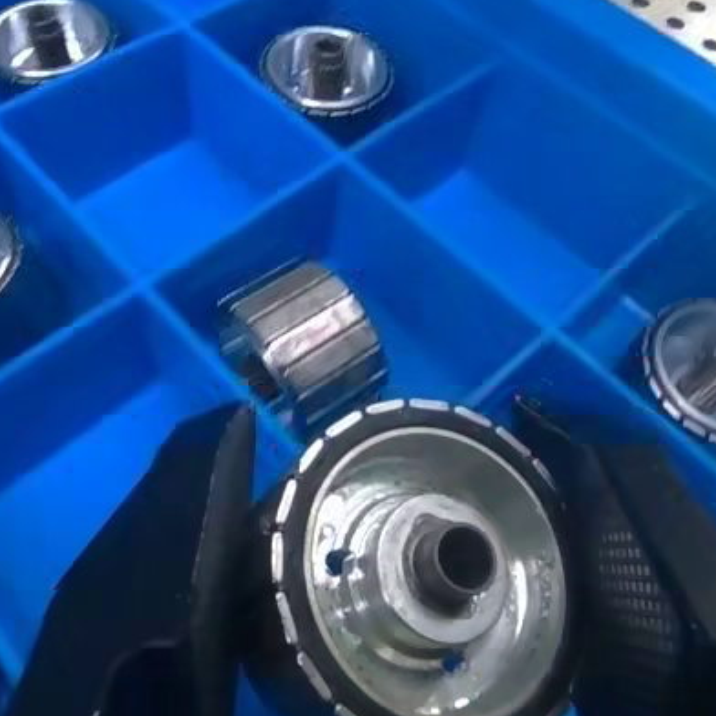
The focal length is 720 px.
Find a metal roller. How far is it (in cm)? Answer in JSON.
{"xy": [413, 601], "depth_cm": 7.5}
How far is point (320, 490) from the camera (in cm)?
8.2
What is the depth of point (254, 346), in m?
0.13
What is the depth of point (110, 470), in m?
0.15
